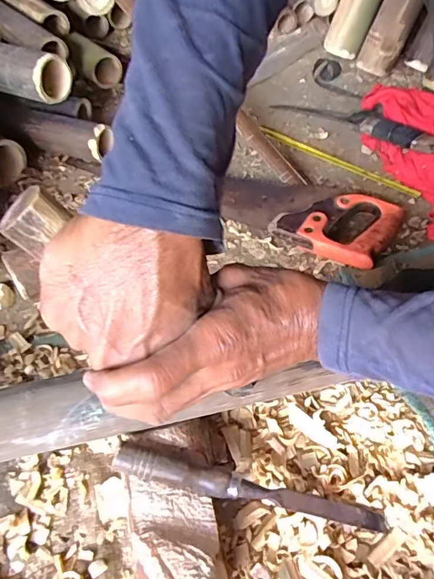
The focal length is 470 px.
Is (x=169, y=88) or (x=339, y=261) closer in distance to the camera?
(x=169, y=88)

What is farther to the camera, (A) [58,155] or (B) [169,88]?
(A) [58,155]

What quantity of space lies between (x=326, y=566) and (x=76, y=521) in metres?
0.223

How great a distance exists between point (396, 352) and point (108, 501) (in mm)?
294

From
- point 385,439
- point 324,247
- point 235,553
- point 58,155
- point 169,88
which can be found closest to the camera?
point 169,88

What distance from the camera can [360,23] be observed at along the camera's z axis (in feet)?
2.745

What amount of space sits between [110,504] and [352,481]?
0.221 m

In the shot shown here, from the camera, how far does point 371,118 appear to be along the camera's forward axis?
737mm

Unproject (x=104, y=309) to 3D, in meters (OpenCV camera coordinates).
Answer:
(-0.063, 0.011, 0.265)

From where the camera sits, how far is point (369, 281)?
1.867 ft

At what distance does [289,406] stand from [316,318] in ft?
0.660

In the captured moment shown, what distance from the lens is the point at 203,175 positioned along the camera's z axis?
0.258 meters

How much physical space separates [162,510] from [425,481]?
9.32 inches

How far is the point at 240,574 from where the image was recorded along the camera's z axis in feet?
1.287

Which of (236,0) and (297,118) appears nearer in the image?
(236,0)

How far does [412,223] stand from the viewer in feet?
2.096

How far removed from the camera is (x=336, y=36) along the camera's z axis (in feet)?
2.830

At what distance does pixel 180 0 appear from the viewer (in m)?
0.258

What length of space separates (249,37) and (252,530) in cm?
38.6

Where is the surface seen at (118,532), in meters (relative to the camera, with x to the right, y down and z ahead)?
(-0.087, 0.216, 0.416)

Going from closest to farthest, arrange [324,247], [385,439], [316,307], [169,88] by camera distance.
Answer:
[169,88] → [316,307] → [385,439] → [324,247]

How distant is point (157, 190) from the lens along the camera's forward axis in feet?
0.819

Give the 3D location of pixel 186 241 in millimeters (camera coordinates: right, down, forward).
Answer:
(-16, -26, 259)
